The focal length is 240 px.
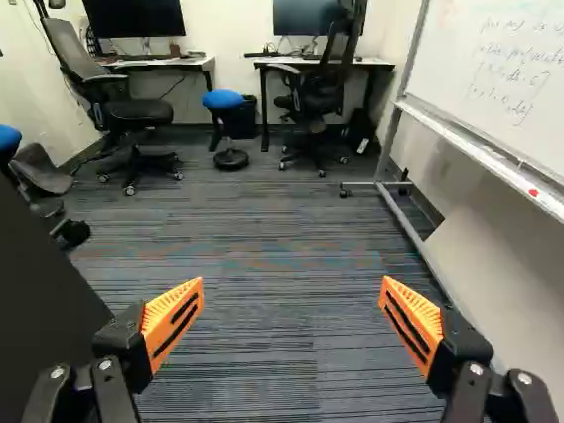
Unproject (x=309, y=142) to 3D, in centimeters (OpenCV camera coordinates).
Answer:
(29.2, -73.5, 259.4)

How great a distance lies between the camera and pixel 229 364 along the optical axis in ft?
2.92

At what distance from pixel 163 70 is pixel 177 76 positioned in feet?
0.49

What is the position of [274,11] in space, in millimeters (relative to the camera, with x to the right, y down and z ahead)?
(-66, -1778, 2228)

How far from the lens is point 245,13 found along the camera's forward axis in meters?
2.38

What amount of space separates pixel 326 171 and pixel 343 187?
1.334ft

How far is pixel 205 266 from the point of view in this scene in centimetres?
130.1

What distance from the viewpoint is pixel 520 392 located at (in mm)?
84

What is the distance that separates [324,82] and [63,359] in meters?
2.04

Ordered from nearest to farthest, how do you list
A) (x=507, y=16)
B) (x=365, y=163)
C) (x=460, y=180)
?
1. (x=507, y=16)
2. (x=460, y=180)
3. (x=365, y=163)

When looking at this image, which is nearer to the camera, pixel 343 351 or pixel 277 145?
pixel 343 351

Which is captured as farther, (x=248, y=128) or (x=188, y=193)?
(x=248, y=128)

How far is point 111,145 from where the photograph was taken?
8.462 ft

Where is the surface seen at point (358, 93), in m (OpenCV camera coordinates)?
(0.868, -1.323, 2.757)

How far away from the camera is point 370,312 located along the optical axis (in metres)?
1.07

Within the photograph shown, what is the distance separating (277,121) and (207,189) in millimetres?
1508

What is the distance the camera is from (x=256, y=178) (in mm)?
2124

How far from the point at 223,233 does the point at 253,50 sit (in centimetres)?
207.8

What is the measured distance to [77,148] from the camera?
7.597ft

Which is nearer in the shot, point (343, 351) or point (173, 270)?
point (343, 351)

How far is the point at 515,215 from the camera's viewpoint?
87.7 centimetres

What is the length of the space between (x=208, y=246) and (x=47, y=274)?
82.1cm

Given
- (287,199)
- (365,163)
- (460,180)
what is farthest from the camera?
(365,163)
